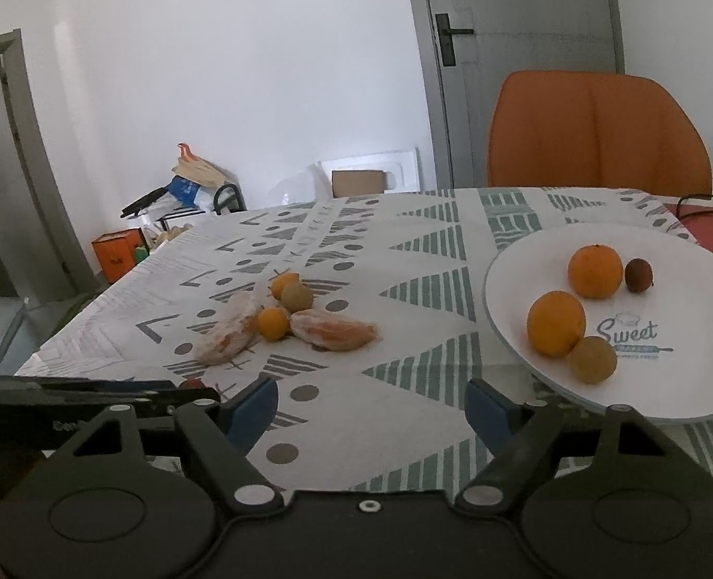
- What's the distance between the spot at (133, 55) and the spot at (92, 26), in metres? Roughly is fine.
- 0.5 metres
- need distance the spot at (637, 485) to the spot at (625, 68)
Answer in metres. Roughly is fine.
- 1.8 metres
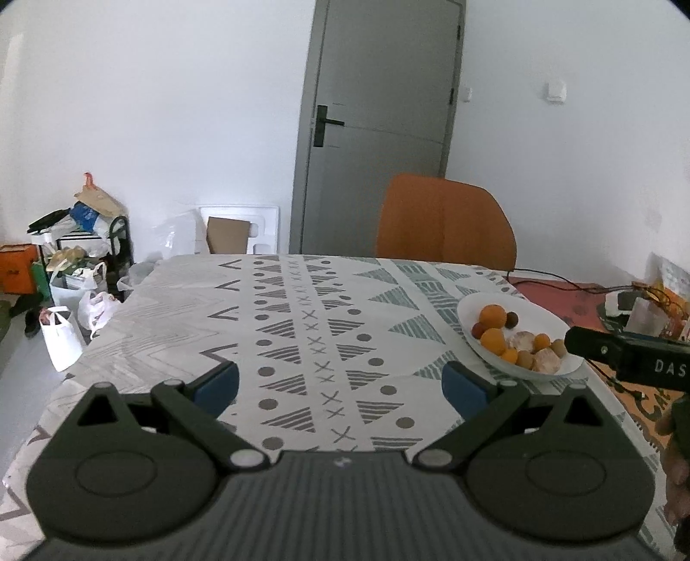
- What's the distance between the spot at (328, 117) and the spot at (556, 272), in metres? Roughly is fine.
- 1.3 metres
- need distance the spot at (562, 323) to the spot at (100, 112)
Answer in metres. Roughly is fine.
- 2.2 metres
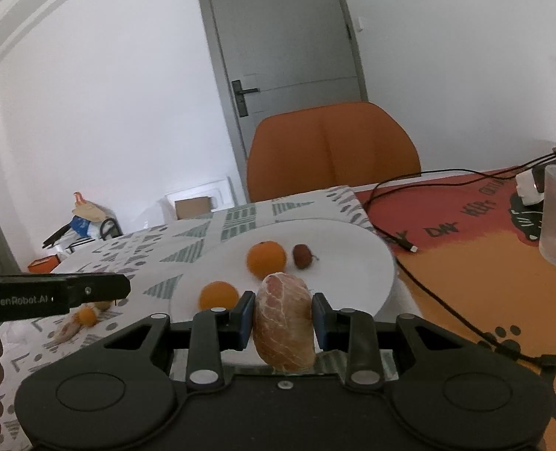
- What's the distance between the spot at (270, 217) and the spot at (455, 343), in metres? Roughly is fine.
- 0.4 metres
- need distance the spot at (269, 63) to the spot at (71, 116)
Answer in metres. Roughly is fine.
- 1.5 metres
